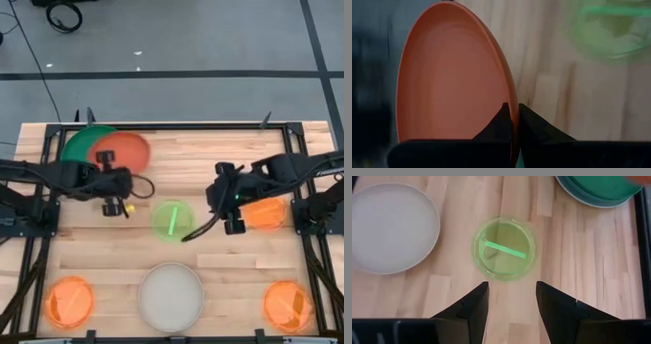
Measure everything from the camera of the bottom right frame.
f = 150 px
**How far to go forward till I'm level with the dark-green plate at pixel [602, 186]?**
Approximately 308 millimetres

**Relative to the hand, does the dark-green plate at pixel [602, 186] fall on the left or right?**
Right

